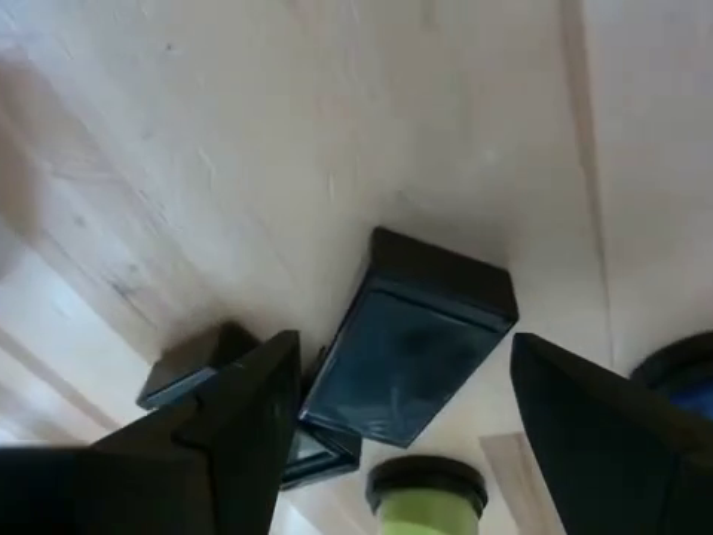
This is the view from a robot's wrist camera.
### Compute the depth difference, the black flat rectangle located at (404,357) minus the spot at pixel (661,37). Tell me briefly.
I'd say 1.1 in.

### Compute the depth difference, the spot at pixel (288,46) minus the spot at pixel (153,431). Tell me briefly.
I'd say 0.9 in.

### Compute the depth difference, the spot at pixel (542,485) minus the spot at pixel (599,494). Tell me briefly.
I'd say 3.9 in.

### Along the viewing direction, how far away is the spot at pixel (88,177)? Tell me briefly.
That's 4.2 in.

### depth of the spot at pixel (8,45)
Tell me briefly.
Close to 3.5 in.

### Tell me how far it is between the black flat rectangle located at (404,357) and the spot at pixel (8,45). Tell me briefly.
That's roughly 3.8 in.

### I want to know how far the spot at pixel (661,37) is from the spot at pixel (88,177). Tell me briefly.
Somewhere around 4.5 in.

